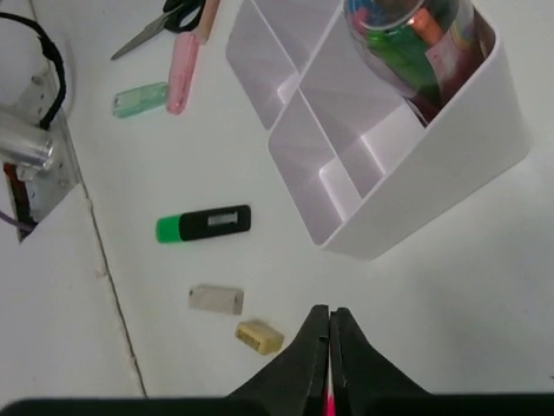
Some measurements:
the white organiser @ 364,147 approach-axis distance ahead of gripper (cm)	21.8
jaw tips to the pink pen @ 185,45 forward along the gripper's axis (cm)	39.0
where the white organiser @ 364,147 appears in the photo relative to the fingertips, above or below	above
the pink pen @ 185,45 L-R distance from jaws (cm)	14.9 to the left
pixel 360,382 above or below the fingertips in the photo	below
